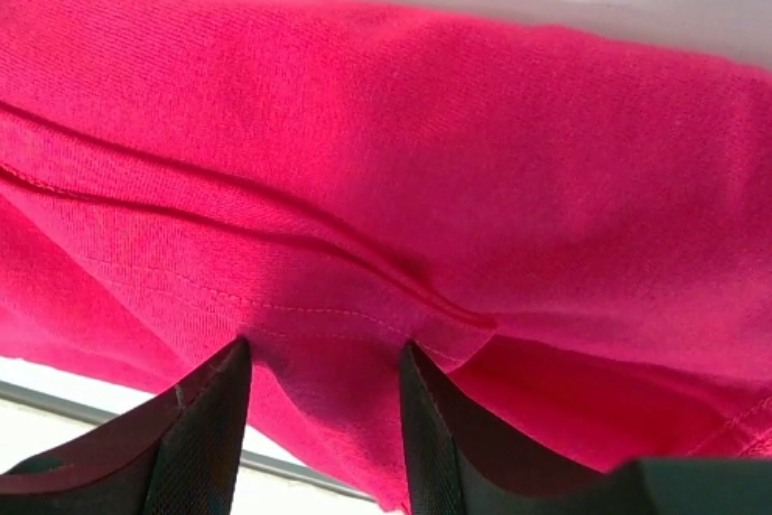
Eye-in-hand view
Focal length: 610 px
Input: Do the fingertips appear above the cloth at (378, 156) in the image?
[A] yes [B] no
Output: [B] no
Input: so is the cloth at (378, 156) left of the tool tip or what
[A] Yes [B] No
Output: [B] No
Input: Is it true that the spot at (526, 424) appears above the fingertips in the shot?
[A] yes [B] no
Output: [B] no
